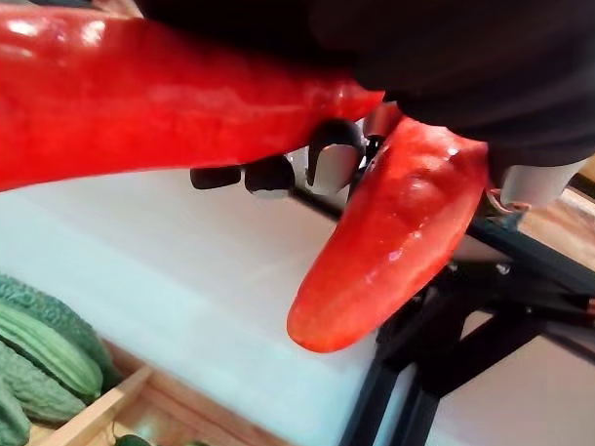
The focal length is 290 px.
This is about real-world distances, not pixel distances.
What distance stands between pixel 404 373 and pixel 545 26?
642 mm

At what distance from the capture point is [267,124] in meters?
0.078

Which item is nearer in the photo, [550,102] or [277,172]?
[550,102]

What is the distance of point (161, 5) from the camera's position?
6.5 centimetres

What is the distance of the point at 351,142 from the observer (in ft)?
0.302

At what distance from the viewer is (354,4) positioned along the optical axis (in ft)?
0.168

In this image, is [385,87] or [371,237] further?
[371,237]

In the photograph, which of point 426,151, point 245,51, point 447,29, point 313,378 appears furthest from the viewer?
point 313,378

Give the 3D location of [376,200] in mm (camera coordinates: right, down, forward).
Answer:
(27, -7, 98)

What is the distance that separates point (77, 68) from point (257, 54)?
0.038m

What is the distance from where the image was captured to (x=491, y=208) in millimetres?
127

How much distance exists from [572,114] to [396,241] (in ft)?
0.162

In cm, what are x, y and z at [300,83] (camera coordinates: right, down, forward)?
(0.1, -3.7, 7.9)

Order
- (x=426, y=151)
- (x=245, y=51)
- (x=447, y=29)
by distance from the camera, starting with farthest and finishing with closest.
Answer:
(x=426, y=151), (x=245, y=51), (x=447, y=29)

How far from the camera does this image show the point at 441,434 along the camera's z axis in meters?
0.521

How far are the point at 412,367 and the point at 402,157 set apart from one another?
588 mm

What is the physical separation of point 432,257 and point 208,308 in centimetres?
56.3

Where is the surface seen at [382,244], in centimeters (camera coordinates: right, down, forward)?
(2.7, 0.7, 9.1)

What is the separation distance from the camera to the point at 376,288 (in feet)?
0.288

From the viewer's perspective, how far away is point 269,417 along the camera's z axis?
0.558m

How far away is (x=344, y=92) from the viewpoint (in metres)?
0.087

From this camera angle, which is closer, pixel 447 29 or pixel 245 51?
pixel 447 29

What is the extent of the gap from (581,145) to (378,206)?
0.053m
